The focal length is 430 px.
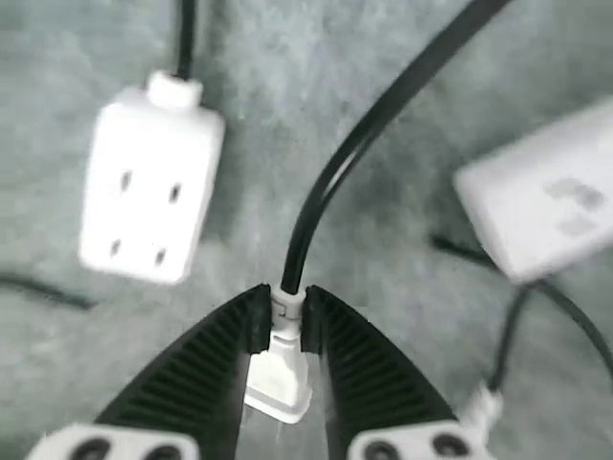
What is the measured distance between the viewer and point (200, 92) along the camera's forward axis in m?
0.110

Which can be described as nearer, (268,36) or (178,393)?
(178,393)

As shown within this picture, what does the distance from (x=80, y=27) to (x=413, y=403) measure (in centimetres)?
11.9

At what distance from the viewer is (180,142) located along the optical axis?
10.5 cm

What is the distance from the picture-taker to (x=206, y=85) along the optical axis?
4.58 inches

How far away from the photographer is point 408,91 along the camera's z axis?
0.353ft

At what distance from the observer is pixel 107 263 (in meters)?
0.122

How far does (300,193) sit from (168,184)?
1.56 inches

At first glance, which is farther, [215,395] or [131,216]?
[131,216]

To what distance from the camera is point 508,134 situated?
12.0 centimetres

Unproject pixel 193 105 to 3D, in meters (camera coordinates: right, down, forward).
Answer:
(-0.031, -0.031, 0.109)

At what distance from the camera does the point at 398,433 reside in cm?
7.6

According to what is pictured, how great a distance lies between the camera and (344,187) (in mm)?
131

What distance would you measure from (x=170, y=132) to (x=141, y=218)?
0.026 meters

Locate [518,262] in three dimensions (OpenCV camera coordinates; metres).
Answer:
(0.054, 0.008, 0.115)

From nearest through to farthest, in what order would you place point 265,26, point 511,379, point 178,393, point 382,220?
point 178,393
point 265,26
point 382,220
point 511,379

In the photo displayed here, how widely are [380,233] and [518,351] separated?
75 millimetres

